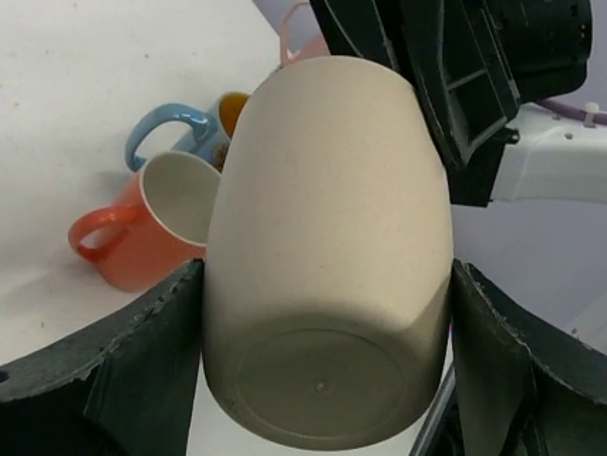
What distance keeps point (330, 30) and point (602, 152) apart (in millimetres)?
210

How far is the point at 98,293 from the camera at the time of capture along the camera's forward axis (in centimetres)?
44.4

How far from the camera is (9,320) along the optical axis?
1.287 ft

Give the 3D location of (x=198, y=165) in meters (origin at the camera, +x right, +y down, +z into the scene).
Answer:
(-0.081, -0.049, 0.439)

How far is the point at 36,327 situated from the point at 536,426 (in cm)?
39.4

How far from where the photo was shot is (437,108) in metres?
0.184

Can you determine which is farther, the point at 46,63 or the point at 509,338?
the point at 46,63

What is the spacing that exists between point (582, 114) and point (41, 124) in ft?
1.406

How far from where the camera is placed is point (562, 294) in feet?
2.739

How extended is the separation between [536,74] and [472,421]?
245 millimetres

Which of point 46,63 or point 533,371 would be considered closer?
point 533,371

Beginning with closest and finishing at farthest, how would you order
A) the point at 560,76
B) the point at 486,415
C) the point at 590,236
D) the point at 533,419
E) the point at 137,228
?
the point at 533,419
the point at 486,415
the point at 560,76
the point at 137,228
the point at 590,236

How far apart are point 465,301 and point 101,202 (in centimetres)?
42.4

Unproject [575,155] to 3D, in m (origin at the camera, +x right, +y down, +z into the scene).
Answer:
(0.172, -0.046, 0.334)

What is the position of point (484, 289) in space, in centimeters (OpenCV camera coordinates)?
(3.8, 1.3, 11.5)

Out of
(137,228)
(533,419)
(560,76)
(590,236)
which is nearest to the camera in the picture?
(533,419)

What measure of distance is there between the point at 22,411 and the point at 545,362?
6.8cm

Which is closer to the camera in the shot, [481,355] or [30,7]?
[481,355]

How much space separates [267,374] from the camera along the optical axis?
4.62 inches

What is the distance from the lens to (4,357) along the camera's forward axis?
1.245 ft

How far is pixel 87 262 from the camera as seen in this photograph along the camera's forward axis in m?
0.452

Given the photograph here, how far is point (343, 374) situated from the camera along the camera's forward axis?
0.116 m

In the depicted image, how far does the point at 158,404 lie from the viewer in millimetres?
109
